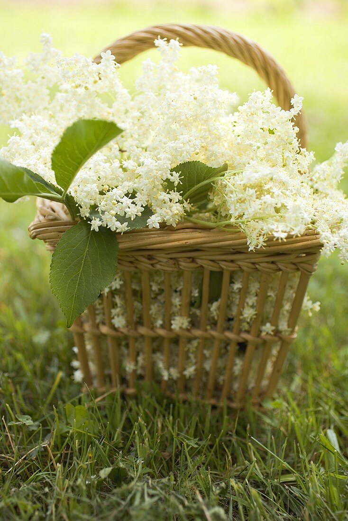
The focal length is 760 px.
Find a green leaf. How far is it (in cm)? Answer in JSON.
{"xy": [82, 267], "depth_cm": 46.2}
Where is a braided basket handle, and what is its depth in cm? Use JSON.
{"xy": [221, 45], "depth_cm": 51.4}
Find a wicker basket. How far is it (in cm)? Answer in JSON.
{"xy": [201, 264], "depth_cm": 48.1}
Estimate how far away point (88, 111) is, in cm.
49.6
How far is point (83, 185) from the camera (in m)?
0.452
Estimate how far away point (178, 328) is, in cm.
51.4
